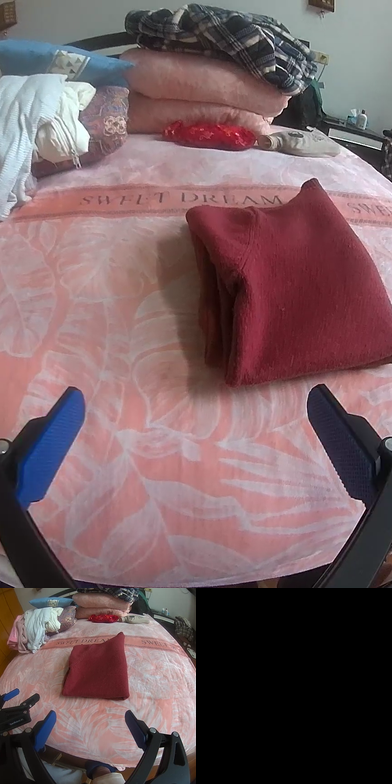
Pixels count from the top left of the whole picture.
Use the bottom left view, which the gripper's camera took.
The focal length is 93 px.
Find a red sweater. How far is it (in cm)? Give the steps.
Position in the image: (96, 672)
Edges: (67, 670), (127, 665)
Size in pixels = sqrt((127 - 67)**2 + (670 - 665)**2) = 60 px
Real size ~ 21.3 cm
Depth = focal length * real size / size in pixels = 93 * 21.3 / 60 = 33.0 cm
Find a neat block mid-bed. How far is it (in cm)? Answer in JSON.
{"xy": [165, 702], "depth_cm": 24.6}
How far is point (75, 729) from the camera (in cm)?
26.7
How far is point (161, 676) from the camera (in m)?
0.304
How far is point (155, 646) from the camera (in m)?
0.402
